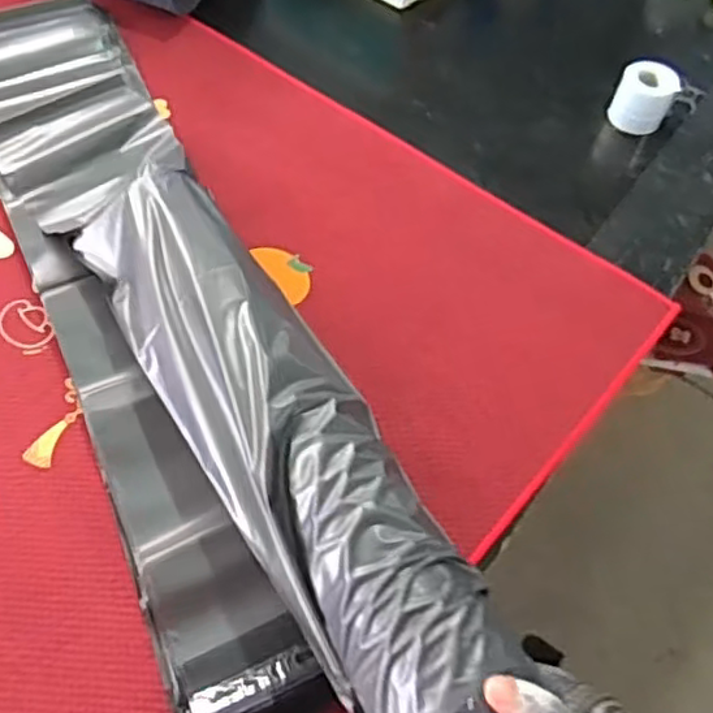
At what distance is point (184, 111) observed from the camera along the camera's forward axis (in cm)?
97.9

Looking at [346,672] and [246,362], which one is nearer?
[346,672]

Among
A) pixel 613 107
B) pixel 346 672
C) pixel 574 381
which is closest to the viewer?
pixel 346 672

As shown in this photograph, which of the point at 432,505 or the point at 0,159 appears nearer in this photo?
the point at 432,505

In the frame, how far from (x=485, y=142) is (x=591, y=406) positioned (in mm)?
399

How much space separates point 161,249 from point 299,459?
26.0cm

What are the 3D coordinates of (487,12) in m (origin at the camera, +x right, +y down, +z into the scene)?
(0.199, -0.532, 1.219)

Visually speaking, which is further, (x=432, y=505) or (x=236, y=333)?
(x=432, y=505)

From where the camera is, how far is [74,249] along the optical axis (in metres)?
0.78

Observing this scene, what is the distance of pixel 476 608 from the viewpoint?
531 millimetres

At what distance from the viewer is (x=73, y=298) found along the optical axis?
2.586 ft

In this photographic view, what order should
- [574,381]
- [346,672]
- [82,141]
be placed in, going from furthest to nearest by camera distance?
1. [82,141]
2. [574,381]
3. [346,672]

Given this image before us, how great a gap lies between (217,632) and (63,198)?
0.51 metres

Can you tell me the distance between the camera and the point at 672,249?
3.029 ft

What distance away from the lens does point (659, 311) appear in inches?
33.84

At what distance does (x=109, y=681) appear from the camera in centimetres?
62.9

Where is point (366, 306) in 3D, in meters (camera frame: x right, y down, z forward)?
(0.008, -0.054, 0.839)

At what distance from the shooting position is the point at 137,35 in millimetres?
1033

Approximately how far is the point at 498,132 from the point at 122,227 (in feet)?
1.71

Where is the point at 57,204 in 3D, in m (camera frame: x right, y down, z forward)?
(-0.338, -0.171, 0.849)

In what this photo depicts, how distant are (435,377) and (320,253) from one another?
189 mm

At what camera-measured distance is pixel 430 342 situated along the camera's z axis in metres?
0.82

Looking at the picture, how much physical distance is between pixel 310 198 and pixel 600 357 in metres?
0.35
